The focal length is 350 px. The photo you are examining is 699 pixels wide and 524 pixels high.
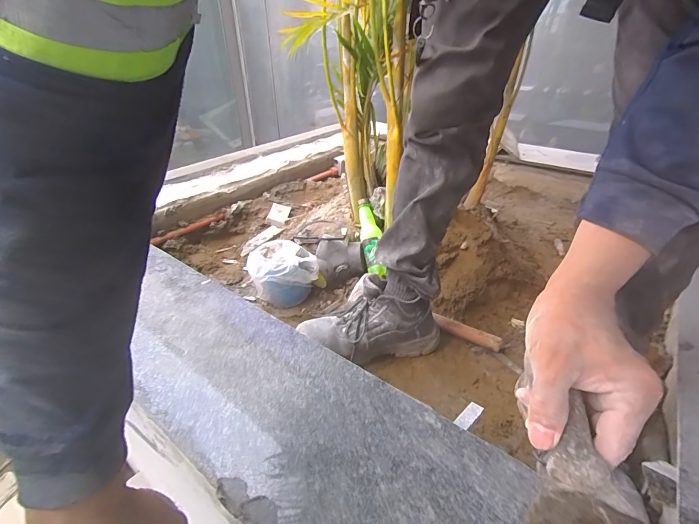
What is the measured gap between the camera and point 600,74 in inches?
74.06

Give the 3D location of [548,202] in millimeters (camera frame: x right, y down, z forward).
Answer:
(732, -219, 1285)

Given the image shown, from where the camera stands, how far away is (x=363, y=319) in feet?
2.115

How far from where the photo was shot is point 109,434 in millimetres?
239

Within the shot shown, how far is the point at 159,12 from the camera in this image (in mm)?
165

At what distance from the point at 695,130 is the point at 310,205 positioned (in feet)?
3.875

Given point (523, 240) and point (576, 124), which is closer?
point (523, 240)

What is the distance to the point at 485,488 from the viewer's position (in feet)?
1.148

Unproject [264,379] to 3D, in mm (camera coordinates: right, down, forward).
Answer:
(-112, 155, 460)

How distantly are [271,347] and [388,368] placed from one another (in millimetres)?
262

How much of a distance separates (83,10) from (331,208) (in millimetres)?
870

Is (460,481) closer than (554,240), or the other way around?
(460,481)

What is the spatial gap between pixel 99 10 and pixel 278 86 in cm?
261.7

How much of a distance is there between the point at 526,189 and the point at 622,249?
1213mm

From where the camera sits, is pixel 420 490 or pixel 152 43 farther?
pixel 420 490

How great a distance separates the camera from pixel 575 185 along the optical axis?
4.168 ft

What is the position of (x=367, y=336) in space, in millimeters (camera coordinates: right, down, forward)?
(33, 137, 645)

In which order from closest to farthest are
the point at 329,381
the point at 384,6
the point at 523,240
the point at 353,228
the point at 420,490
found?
the point at 420,490
the point at 329,381
the point at 384,6
the point at 353,228
the point at 523,240

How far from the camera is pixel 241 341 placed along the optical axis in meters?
0.518

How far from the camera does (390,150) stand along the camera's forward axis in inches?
29.79

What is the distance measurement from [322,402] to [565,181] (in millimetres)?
1241

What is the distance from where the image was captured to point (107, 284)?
22.0cm

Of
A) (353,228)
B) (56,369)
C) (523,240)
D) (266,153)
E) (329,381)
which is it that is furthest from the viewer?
(266,153)
